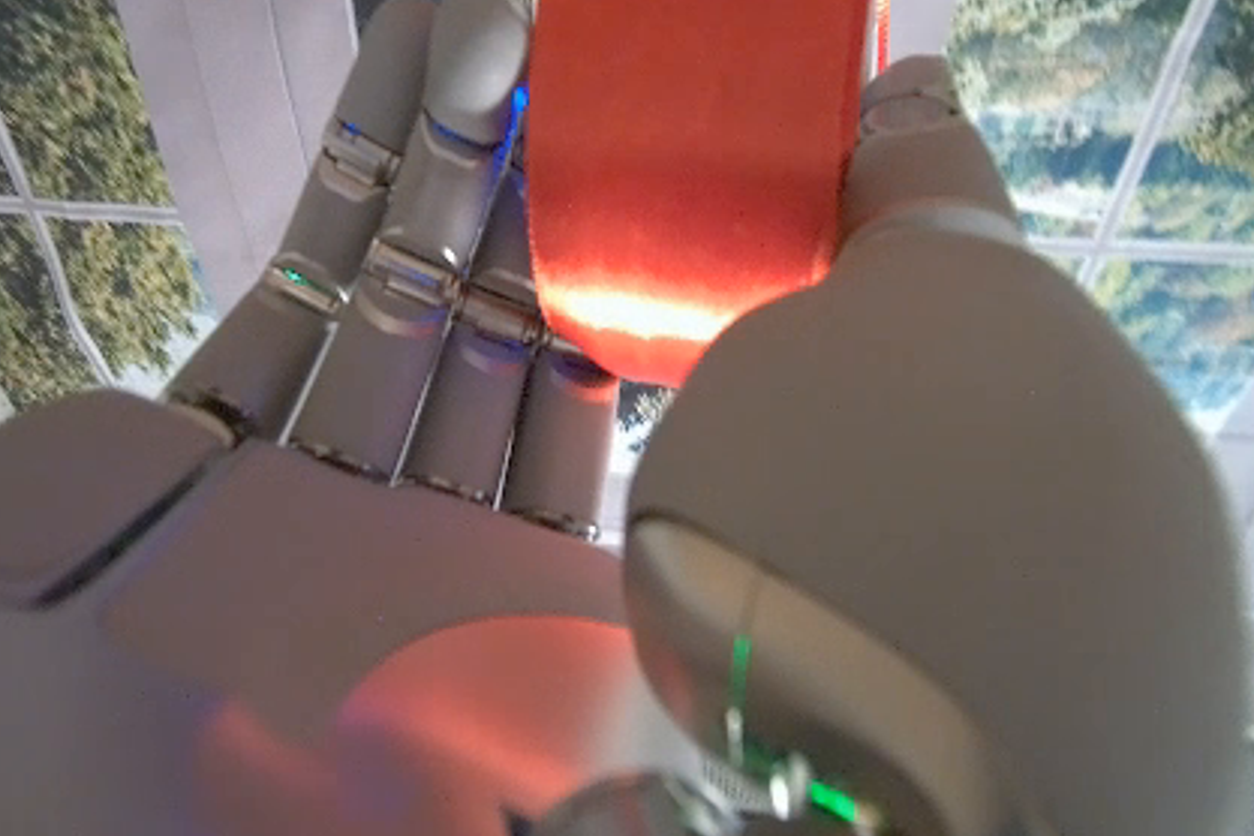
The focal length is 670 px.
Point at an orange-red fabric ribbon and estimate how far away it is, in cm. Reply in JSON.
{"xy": [714, 1], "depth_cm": 8.5}
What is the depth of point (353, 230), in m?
0.112
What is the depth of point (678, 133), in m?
0.087
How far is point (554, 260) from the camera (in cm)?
10.2
